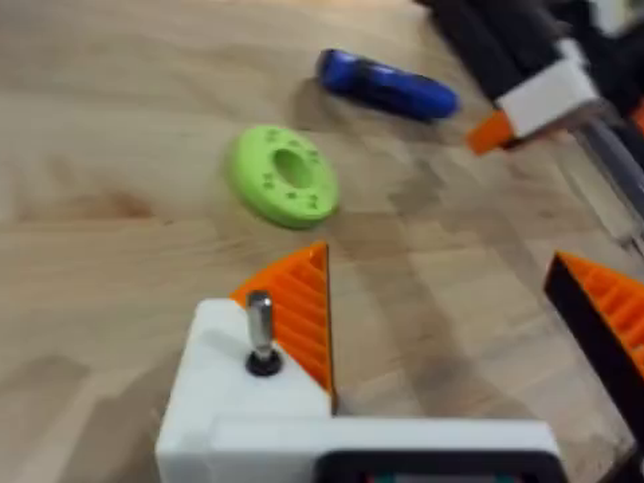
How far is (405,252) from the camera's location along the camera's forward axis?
0.446 metres

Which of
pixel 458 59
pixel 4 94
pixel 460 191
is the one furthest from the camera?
pixel 458 59

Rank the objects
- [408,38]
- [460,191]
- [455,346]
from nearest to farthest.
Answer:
[455,346], [460,191], [408,38]

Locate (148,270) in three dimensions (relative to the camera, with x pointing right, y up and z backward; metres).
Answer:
(-0.102, -0.017, -0.288)

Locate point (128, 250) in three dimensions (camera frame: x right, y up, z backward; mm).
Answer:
(-113, -5, -287)

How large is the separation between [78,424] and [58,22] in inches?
10.96

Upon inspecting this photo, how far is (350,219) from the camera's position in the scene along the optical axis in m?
0.425

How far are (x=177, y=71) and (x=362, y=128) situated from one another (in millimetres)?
201

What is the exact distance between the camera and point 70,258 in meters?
0.265

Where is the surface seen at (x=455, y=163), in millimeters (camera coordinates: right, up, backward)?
(165, 97, -603)

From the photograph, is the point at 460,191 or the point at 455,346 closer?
the point at 455,346

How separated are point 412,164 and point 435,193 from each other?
0.042 metres

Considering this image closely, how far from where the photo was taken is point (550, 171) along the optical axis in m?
0.798

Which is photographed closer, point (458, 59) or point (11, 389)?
point (11, 389)

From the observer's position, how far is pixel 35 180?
0.276m

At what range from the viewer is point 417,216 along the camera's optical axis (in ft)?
1.608

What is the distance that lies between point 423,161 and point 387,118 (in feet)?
0.211

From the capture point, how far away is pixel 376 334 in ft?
1.216

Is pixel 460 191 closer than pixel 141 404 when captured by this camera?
No

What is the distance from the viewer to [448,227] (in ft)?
1.689

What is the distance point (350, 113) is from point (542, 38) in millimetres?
403

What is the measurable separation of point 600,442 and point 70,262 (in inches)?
19.72

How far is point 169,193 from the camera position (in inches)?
12.79
